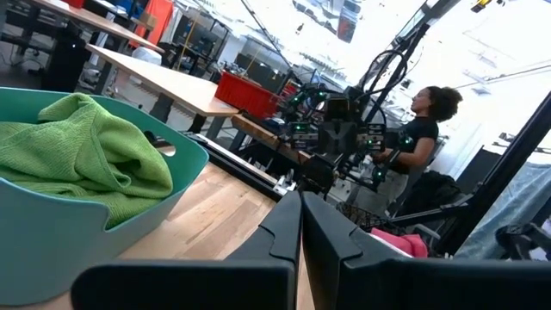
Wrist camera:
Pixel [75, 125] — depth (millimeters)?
252
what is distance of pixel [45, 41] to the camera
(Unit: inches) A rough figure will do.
128
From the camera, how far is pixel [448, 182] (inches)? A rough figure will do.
98
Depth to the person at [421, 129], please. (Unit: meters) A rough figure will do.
1.97
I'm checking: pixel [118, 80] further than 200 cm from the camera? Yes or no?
Yes.
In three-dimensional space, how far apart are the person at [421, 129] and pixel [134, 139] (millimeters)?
2046
